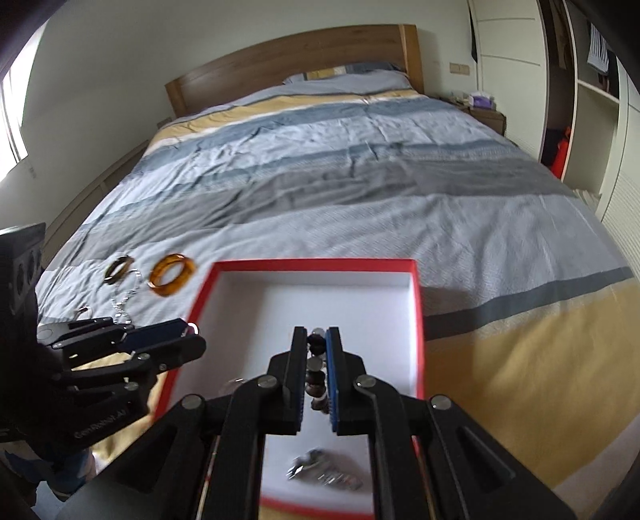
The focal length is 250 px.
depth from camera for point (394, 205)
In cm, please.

Roughly 30.5 cm from the viewpoint.

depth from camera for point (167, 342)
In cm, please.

Roughly 13.1 cm from the viewpoint.

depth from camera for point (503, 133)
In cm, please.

Roughly 106.0 cm from the viewpoint.

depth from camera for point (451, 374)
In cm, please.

Roughly 16.1 cm from the viewpoint.

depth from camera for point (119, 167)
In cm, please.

Roughly 135.3 cm from the viewpoint.

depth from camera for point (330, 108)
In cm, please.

Roughly 87.0 cm from the viewpoint.

